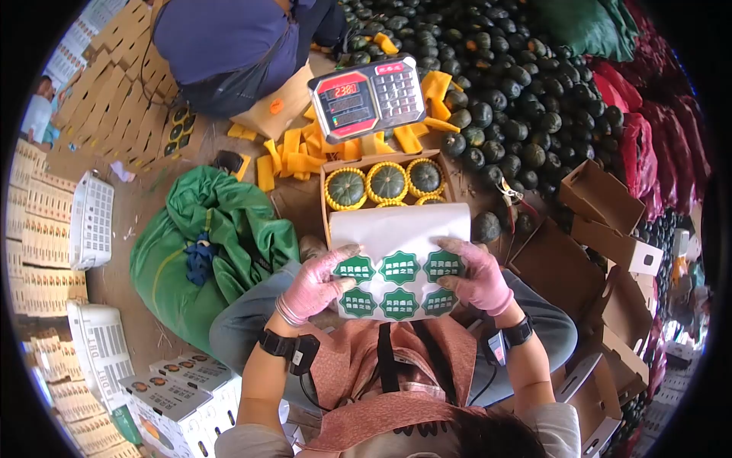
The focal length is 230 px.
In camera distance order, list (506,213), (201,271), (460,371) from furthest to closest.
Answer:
1. (506,213)
2. (201,271)
3. (460,371)

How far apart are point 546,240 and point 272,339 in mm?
926

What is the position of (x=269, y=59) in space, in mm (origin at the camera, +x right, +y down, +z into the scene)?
(-243, -457, 462)

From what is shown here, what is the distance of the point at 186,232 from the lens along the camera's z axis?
0.60 m

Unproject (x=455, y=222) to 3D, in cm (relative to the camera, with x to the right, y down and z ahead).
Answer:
(13.2, -1.3, 30.8)

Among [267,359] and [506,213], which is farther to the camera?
[506,213]

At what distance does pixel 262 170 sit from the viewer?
30.91 inches

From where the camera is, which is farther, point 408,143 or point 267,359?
point 408,143

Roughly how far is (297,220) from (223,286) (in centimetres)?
36.1

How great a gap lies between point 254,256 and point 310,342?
1.433ft

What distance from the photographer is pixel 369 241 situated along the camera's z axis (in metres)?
0.34

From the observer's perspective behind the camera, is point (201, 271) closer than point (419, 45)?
Yes

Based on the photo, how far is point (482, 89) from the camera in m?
0.74

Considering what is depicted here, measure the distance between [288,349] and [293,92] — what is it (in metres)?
0.81

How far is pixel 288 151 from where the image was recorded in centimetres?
75.4

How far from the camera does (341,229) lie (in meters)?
0.35

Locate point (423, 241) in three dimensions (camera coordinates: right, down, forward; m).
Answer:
(0.087, 0.014, 0.320)

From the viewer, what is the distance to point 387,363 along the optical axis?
391mm

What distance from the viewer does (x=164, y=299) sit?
47.9 centimetres

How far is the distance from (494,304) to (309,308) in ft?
0.86

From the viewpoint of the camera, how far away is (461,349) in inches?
17.26

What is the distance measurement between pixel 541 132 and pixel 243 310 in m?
1.11

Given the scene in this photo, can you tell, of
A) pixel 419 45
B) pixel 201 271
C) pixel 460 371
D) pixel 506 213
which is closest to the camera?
pixel 460 371
